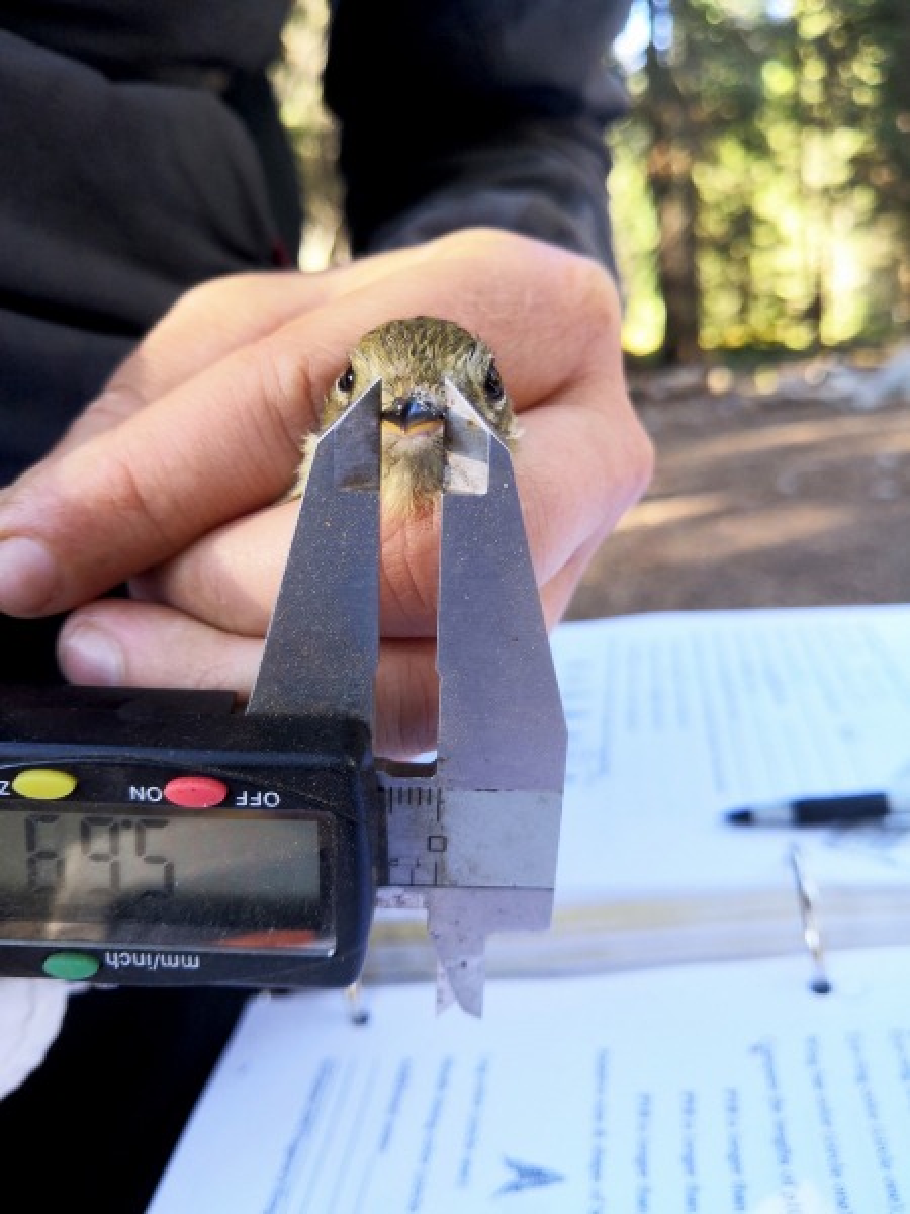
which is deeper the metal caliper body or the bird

the bird

